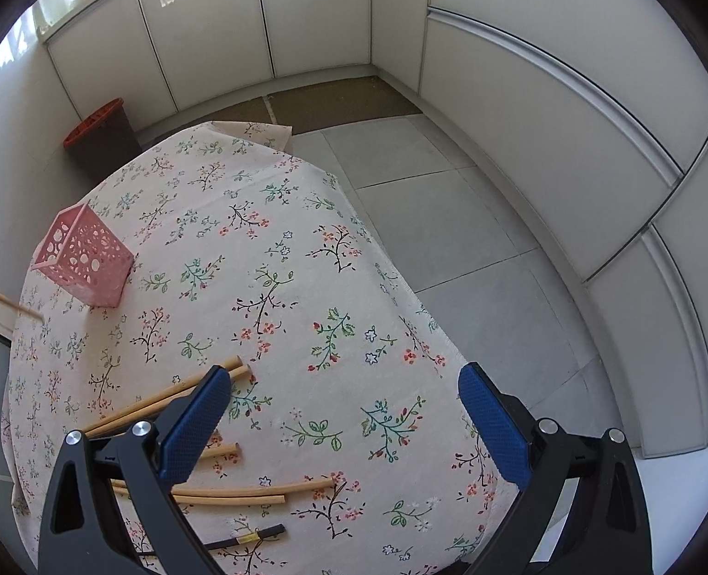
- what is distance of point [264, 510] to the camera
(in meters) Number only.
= 0.156
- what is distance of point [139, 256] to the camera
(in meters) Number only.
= 0.263
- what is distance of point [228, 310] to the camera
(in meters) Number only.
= 0.231
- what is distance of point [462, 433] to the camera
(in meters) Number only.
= 0.184
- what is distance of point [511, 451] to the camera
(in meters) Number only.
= 0.065
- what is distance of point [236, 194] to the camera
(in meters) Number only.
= 0.298
